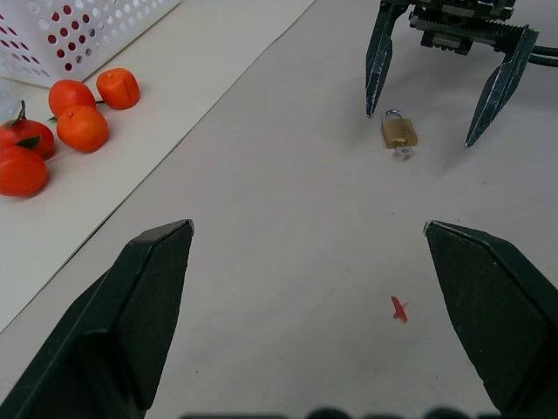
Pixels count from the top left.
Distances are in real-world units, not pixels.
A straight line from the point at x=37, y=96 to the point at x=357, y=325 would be 15.9 inches long.
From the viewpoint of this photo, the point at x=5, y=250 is 9.8 inches away.
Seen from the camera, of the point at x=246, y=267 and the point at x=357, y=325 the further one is the point at x=246, y=267.
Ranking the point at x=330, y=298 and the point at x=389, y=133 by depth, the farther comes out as the point at x=389, y=133.
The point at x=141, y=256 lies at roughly 2.8 inches from the camera.
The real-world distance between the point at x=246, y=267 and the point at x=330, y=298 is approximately 2.2 inches.
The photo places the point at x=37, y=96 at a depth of 14.6 inches.
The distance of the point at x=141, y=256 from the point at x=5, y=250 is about 9.8 inches.
